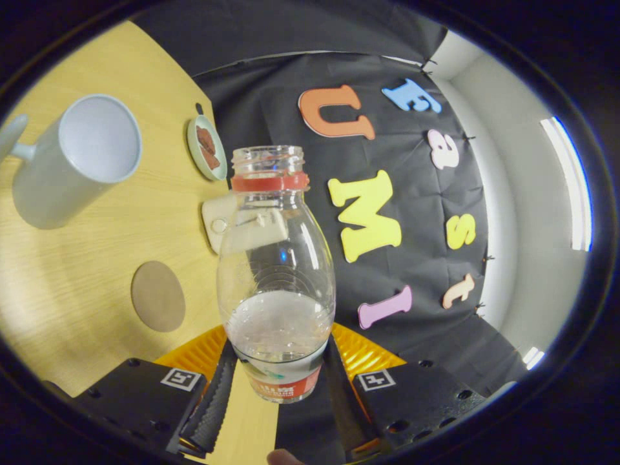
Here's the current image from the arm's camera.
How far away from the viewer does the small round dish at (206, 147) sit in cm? Approximately 50.8 cm
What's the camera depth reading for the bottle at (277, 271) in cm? Approximately 8.5 cm
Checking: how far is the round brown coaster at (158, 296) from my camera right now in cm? Approximately 22.2 cm
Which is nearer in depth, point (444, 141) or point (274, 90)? Point (274, 90)
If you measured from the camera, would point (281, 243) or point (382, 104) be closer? Point (281, 243)
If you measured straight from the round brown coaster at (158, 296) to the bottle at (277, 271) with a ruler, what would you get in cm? Approximately 24.7 cm
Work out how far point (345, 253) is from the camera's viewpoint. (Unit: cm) Approximately 80.7 cm
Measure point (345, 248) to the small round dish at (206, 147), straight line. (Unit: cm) Approximately 62.5 cm
